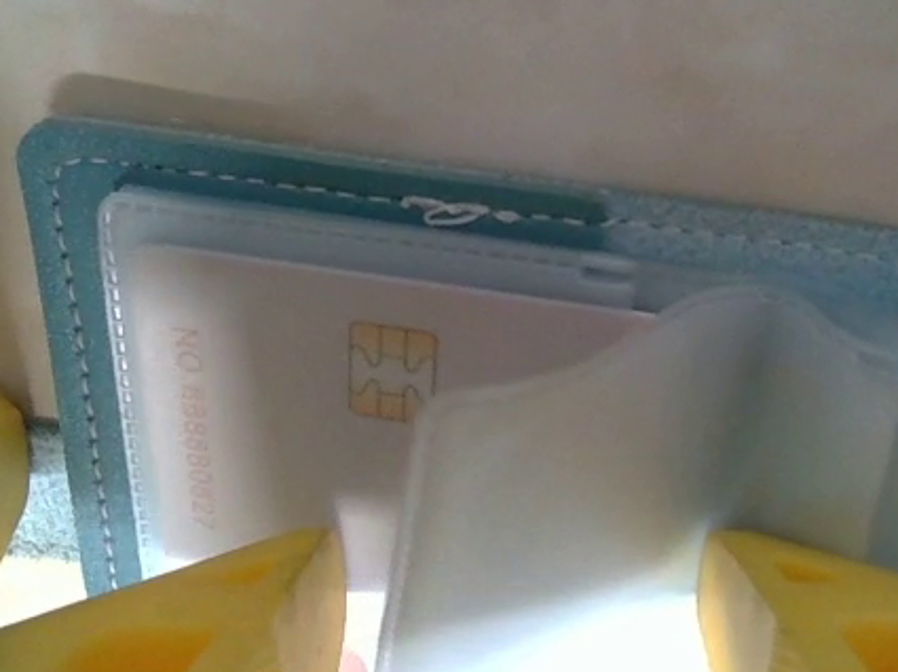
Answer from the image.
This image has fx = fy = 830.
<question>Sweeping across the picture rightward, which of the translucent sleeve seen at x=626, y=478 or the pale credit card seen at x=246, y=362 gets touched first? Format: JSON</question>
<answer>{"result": "the pale credit card"}</answer>
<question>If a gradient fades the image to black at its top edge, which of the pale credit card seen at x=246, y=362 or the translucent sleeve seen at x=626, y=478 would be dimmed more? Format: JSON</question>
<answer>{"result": "the pale credit card"}</answer>
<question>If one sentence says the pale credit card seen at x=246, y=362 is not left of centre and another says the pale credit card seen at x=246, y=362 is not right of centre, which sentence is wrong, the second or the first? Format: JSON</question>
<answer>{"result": "the first"}</answer>
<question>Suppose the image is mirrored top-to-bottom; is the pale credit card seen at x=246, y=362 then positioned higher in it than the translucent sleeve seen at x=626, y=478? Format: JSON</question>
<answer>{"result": "no"}</answer>
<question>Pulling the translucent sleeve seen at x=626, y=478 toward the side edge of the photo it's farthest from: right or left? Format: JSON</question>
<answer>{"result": "left"}</answer>
